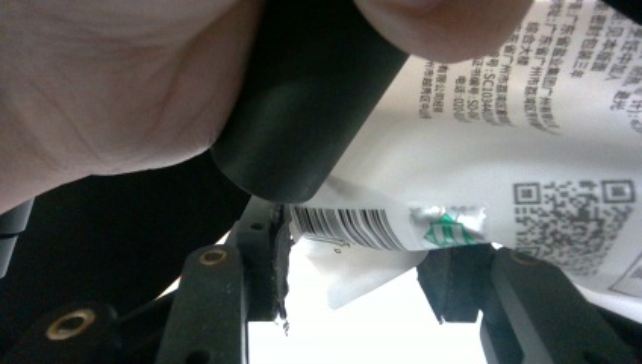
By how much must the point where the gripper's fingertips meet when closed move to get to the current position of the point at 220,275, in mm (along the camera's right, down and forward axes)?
(-29, 12, -46)

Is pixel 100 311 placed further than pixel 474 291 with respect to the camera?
No

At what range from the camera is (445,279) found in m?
0.083

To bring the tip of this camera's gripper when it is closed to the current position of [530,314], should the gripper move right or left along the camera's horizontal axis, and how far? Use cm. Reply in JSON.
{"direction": "right", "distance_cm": 2.8}

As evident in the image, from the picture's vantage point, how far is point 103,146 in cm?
6.4

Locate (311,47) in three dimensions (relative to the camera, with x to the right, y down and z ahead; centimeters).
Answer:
(-0.2, -2.6, 6.5)

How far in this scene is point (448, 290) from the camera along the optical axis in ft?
0.270

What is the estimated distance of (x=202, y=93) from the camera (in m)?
0.069

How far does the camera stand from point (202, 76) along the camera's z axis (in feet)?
0.218

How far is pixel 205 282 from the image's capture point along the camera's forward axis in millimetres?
64

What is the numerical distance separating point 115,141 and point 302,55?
0.132 feet

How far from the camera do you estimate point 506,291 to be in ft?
0.215

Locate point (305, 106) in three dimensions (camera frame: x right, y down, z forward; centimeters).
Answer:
(-0.3, -1.6, 7.0)

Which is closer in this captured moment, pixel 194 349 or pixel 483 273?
pixel 194 349

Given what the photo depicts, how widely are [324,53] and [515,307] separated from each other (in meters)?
0.060

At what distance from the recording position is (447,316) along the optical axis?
84 millimetres

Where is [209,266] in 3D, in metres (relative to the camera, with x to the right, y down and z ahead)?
(-0.023, 0.018, 0.070)

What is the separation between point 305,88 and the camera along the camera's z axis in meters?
0.068

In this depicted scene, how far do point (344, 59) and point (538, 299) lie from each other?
0.058 meters

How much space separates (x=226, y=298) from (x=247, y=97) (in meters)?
0.042

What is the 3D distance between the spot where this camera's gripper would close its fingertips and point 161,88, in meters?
0.068

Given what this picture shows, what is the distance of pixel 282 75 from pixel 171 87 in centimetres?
2.2

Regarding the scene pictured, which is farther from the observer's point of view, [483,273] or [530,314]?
[483,273]
